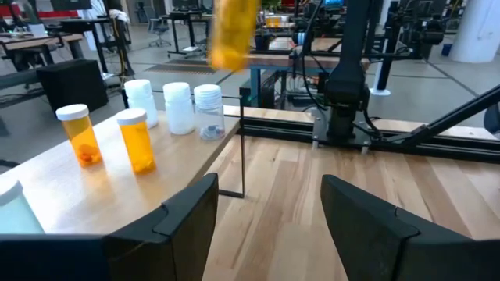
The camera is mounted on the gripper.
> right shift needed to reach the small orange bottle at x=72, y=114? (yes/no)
no
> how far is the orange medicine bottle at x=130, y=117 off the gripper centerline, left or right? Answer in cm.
11.9 cm left, more or less.
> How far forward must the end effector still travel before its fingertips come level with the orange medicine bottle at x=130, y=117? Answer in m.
About 0.124 m along the axis.
